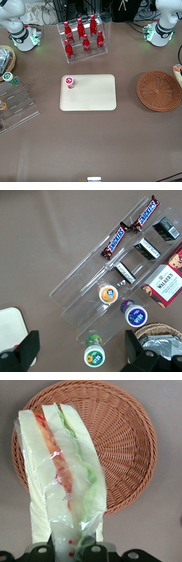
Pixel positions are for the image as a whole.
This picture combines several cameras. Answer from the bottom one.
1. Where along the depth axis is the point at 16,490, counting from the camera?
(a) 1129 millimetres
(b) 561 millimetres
(b) 561 millimetres
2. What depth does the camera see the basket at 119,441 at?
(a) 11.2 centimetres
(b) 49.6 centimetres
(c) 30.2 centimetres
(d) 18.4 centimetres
(b) 49.6 centimetres
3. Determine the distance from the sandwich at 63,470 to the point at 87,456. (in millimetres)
19 millimetres
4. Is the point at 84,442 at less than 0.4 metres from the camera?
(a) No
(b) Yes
(b) Yes
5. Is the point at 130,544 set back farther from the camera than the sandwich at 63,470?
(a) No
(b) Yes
(b) Yes
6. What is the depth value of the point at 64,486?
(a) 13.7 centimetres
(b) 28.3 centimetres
(a) 13.7 centimetres
